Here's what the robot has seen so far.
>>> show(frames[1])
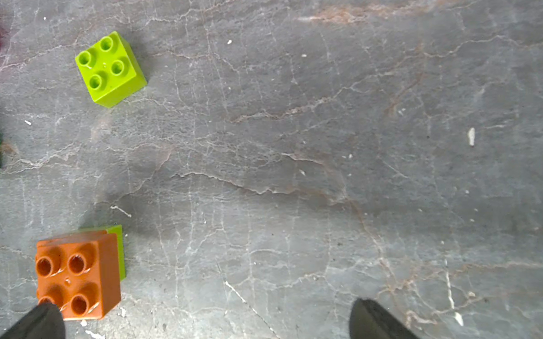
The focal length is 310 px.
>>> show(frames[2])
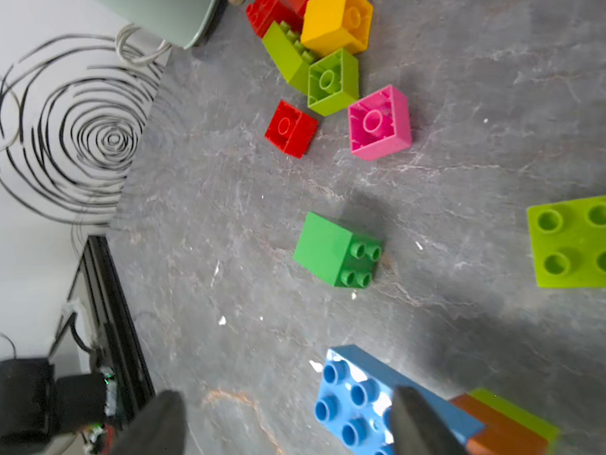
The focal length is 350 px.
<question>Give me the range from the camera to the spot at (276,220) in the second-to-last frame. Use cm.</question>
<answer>The distance from the camera to the spot at (276,220) in the second-to-last frame is 19.0 cm.</answer>
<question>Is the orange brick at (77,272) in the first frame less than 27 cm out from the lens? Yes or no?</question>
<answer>yes</answer>
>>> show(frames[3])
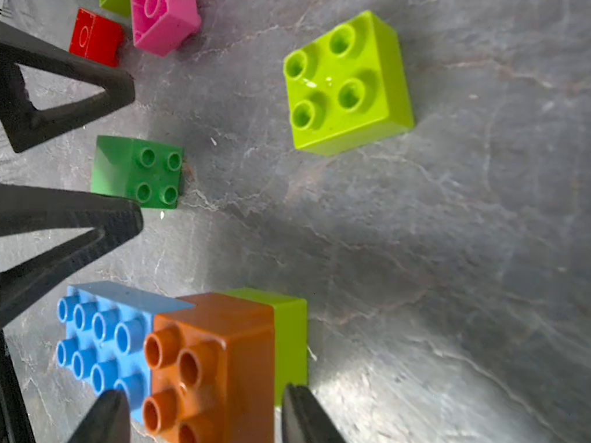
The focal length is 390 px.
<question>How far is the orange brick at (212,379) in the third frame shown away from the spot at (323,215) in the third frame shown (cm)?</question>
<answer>The orange brick at (212,379) in the third frame shown and the spot at (323,215) in the third frame shown sit about 6.9 cm from each other.</answer>
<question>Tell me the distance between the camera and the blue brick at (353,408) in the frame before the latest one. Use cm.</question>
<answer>The estimated depth of the blue brick at (353,408) in the frame before the latest one from the camera is 15.6 cm.</answer>
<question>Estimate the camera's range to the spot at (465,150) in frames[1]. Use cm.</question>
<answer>The spot at (465,150) in frames[1] lies at roughly 19.4 cm from the camera.</answer>
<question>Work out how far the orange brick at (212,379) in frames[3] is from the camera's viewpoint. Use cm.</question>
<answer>Seen from the camera, the orange brick at (212,379) in frames[3] lies at a depth of 10.3 cm.</answer>
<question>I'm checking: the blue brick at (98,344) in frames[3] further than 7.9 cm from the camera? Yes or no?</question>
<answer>yes</answer>
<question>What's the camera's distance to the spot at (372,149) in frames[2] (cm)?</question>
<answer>The image puts the spot at (372,149) in frames[2] at a depth of 21.6 cm.</answer>
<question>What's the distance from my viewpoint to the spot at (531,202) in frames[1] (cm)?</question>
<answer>The distance from the camera to the spot at (531,202) in frames[1] comes out to 19.4 cm.</answer>
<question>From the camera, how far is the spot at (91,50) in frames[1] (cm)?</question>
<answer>The range from the camera to the spot at (91,50) in frames[1] is 16.8 cm.</answer>
